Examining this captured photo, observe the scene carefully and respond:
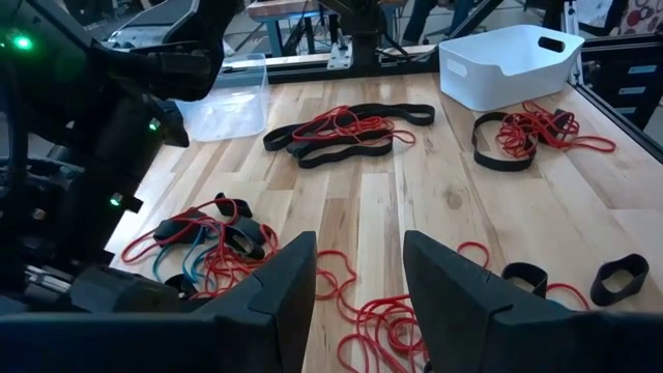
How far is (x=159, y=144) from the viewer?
25.1 cm

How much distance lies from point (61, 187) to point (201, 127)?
385 millimetres

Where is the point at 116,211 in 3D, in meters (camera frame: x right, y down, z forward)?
(-0.147, 0.015, 0.226)

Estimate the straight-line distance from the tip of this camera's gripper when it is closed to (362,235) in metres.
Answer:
0.26

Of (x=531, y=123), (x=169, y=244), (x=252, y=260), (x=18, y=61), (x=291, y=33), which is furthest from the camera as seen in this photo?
(x=291, y=33)

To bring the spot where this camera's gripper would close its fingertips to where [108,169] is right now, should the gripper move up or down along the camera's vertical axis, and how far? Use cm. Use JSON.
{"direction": "up", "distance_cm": 3.2}

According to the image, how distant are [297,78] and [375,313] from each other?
578 millimetres

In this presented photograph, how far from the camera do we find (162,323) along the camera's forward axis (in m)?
0.03

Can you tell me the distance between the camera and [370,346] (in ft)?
0.88

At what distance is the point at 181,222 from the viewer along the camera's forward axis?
0.38m

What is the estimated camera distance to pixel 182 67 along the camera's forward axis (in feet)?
0.78

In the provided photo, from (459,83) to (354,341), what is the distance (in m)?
0.45

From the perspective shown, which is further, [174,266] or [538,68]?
[538,68]

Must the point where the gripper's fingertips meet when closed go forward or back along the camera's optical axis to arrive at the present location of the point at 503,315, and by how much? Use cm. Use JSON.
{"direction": "back", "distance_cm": 5.2}

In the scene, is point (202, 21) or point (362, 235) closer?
point (202, 21)

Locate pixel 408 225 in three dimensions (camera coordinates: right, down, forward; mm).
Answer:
(82, 39, 367)

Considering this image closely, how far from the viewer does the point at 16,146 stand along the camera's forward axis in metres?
0.17

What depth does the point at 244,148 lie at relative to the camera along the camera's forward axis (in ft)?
1.76

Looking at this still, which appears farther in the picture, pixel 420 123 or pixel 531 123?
pixel 420 123

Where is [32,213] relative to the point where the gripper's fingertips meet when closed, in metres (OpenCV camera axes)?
(-0.172, -0.006, 0.070)

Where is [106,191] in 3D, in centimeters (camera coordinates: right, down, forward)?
(-14.8, 0.1, 21.6)

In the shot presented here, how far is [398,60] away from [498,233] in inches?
19.15

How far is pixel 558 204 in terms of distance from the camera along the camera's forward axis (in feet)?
1.20

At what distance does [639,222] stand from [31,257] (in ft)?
1.62

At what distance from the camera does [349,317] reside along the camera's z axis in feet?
0.95

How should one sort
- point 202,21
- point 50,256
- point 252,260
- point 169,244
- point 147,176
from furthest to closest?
point 147,176
point 169,244
point 252,260
point 202,21
point 50,256

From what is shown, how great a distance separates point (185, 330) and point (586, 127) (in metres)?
0.59
